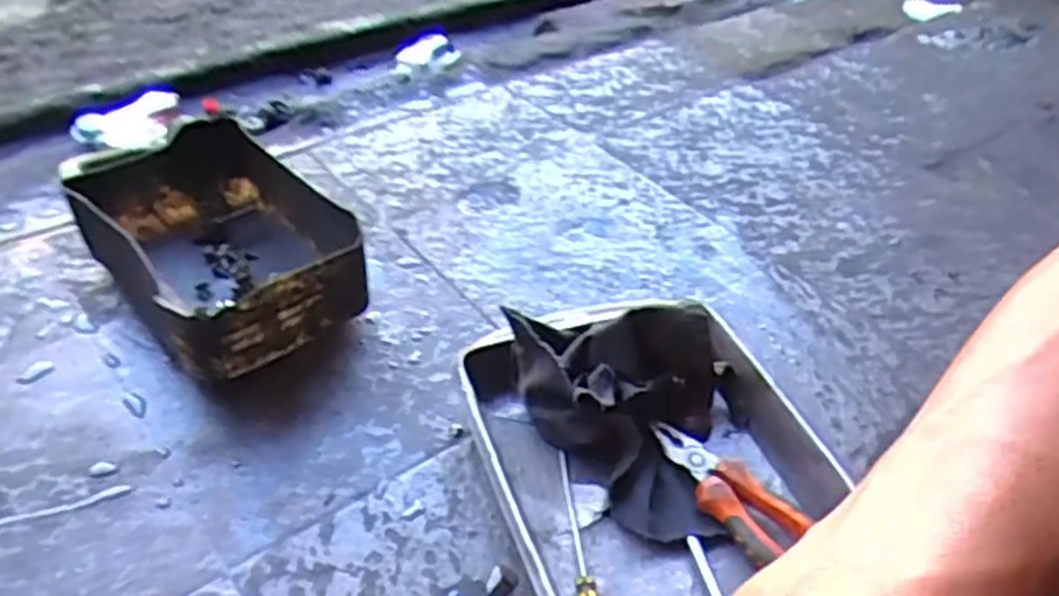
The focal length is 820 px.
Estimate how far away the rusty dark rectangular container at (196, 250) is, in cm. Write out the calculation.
Edges: (181, 126), (294, 351)
Real span ≈ 23.8 cm
Apparent span = √((294 − 181)² + (351 − 126)²) = 252 px
Distance from the camera = focal length × real span ÷ apparent span = 820 × 23.8 ÷ 252 = 77.4 cm
